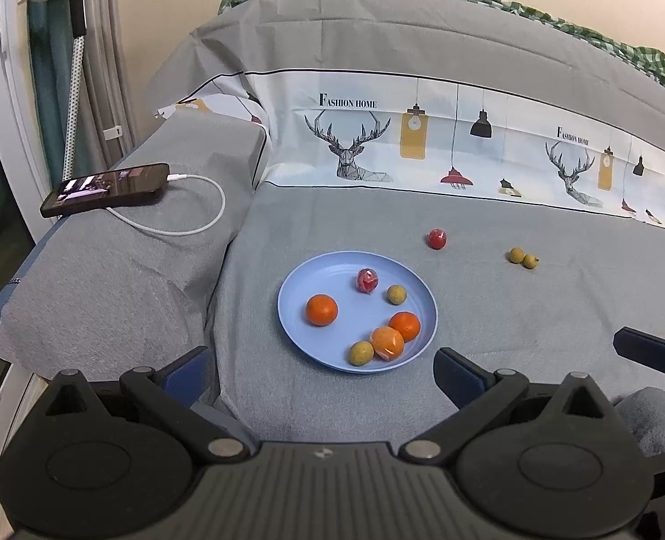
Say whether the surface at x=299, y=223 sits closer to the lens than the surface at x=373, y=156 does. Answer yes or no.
Yes.
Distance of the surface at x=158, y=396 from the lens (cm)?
7.6
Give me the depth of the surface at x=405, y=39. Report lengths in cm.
60.2
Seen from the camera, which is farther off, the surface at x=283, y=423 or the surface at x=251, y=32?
surface at x=251, y=32
